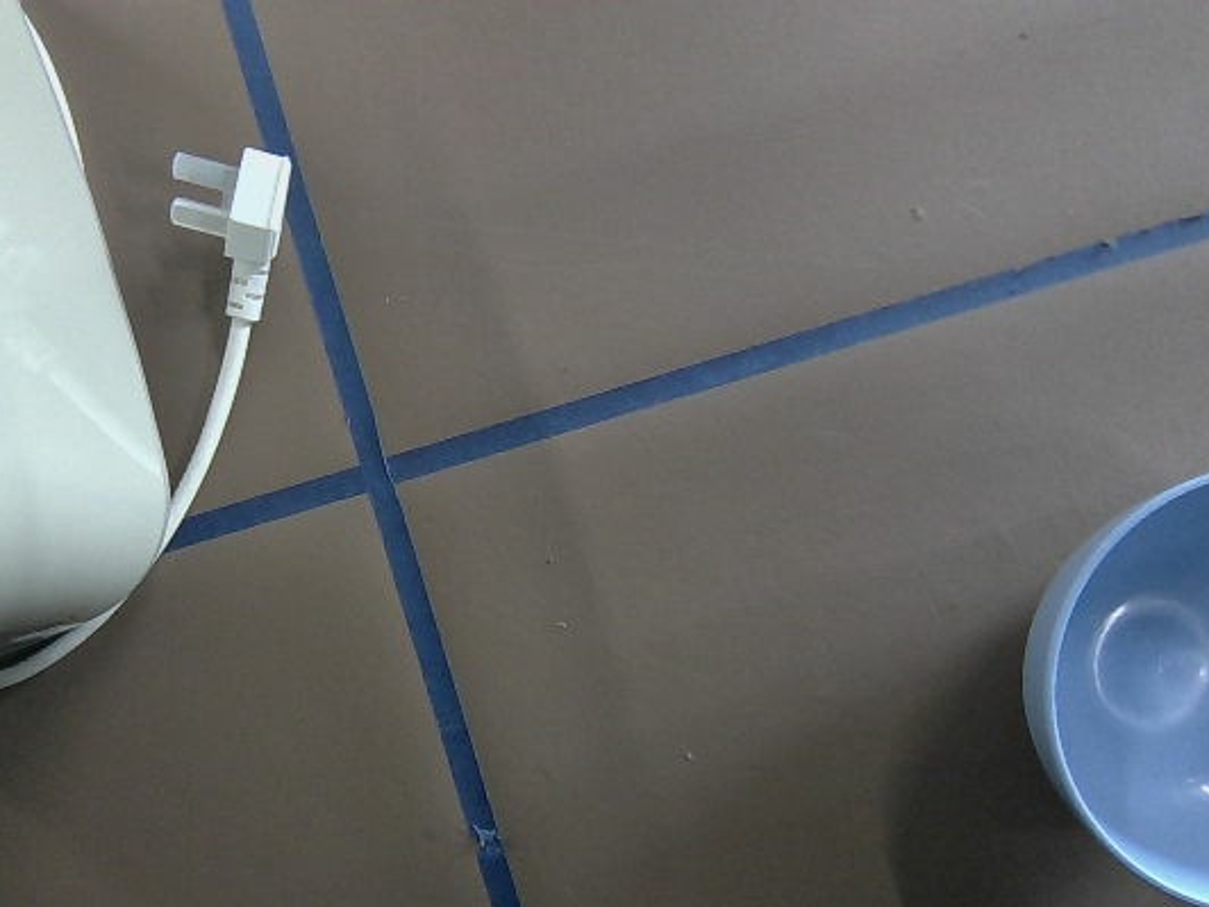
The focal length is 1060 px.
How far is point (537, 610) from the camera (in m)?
0.37
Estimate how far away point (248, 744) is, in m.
0.37
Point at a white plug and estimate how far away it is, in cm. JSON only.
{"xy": [246, 217], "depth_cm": 34.1}
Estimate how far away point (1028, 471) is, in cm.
36.8
